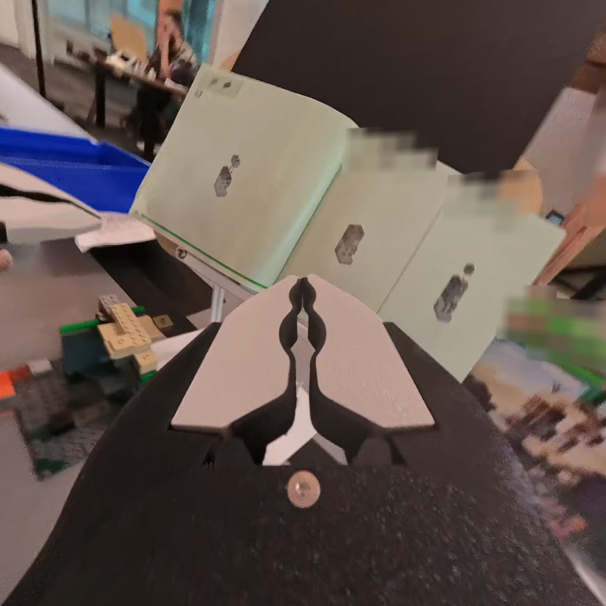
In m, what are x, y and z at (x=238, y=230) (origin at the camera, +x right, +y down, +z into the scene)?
(-0.059, -0.068, 0.255)

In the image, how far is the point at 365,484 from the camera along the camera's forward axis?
0.051 m

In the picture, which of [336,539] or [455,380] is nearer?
[336,539]

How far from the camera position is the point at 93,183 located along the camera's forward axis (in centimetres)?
50.9

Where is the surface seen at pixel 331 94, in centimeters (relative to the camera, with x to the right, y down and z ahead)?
(2.7, -19.5, 25.2)

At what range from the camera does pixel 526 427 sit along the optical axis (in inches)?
11.09

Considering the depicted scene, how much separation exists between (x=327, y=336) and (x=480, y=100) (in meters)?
0.272

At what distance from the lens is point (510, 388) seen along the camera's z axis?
0.279m

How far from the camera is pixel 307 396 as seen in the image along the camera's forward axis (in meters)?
0.408

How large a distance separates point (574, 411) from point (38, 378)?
535 millimetres

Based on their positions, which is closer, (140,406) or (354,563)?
(354,563)

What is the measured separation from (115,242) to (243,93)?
31.2 cm

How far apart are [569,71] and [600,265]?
5.590 metres

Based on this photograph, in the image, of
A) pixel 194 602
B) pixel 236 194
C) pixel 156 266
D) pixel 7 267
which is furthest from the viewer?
pixel 156 266

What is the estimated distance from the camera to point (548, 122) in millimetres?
4561

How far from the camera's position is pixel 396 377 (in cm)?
7.6

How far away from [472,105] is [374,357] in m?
0.268

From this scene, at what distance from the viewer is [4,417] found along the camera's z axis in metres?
0.264

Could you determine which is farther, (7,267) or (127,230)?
(127,230)

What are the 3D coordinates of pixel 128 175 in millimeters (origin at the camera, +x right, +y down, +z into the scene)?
(-353, -259, 551)

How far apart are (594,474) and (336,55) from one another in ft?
1.520

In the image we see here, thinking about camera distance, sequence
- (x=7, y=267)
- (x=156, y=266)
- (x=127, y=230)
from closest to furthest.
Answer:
1. (x=7, y=267)
2. (x=127, y=230)
3. (x=156, y=266)

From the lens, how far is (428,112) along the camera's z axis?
0.777 ft
